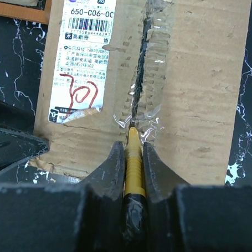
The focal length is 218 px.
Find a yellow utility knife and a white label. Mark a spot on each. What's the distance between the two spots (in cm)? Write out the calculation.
Yellow utility knife: pixel (134, 166), depth ≈ 11.5 cm
White label: pixel (85, 58), depth ≈ 20.0 cm
Difference across the image ≈ 9.4 cm
Depth difference = 20.0 − 11.5 = 8.5 cm
Straight-line distance = √(difference across the image² + depth difference²) = √(9.4² + 8.5²) = 12.7 cm
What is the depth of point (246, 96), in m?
0.384
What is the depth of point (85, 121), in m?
0.199
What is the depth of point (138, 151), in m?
0.135
